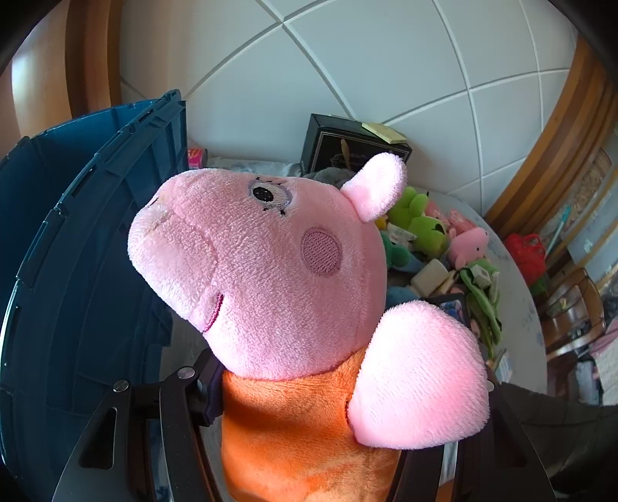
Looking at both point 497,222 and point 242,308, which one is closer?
point 242,308

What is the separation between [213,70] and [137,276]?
59.2 centimetres

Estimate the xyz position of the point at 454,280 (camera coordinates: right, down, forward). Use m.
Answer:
(0.318, 0.036, 0.434)

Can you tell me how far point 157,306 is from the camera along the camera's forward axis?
230 millimetres

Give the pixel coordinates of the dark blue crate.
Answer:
[77,239]

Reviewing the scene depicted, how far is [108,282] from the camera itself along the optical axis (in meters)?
0.137

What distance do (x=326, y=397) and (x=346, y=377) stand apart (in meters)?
0.010

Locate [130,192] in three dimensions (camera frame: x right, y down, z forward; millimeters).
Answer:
(-151, -62, 160)

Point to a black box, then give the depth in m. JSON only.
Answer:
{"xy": [348, 143], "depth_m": 0.547}

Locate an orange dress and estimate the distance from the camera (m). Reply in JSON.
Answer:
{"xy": [296, 424], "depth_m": 0.069}

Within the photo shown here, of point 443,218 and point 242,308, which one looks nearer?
point 242,308

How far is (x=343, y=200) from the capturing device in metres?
0.096

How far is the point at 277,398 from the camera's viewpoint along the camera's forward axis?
0.072 metres

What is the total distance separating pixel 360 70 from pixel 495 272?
24.74 inches

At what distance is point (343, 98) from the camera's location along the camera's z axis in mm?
553

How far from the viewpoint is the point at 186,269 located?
0.066m

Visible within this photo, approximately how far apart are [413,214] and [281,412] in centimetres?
55.6

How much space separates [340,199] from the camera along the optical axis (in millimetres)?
95

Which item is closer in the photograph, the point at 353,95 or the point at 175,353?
the point at 175,353

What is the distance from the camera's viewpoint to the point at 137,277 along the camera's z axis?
18.5 centimetres
